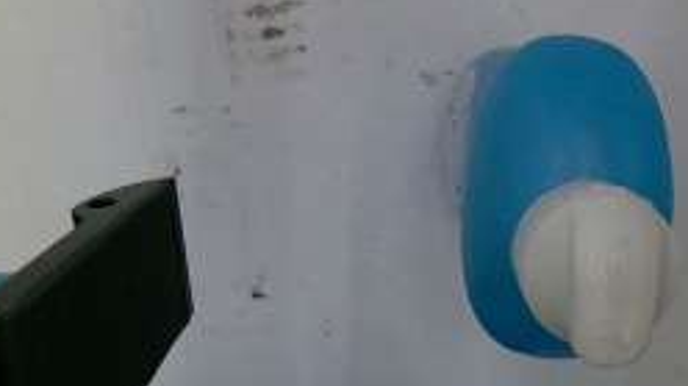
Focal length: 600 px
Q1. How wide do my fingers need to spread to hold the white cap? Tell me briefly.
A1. 3.2 centimeters, roughly.

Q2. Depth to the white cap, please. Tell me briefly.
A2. Somewhere near 11.5 centimeters.

